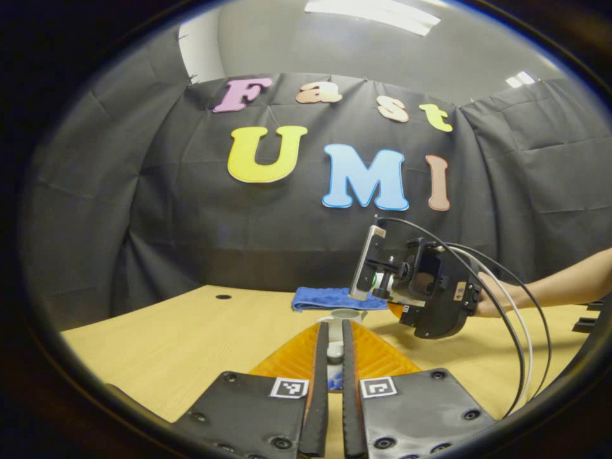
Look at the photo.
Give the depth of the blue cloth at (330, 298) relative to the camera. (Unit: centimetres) About 59.5 centimetres
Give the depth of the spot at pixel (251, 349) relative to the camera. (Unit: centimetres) About 30.9 centimetres
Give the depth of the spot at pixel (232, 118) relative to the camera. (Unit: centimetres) About 83.4 centimetres
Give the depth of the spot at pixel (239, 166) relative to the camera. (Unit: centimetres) About 79.8 centimetres
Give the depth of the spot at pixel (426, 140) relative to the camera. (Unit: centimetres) About 81.8 centimetres
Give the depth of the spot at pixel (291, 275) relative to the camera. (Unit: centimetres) About 76.6 centimetres
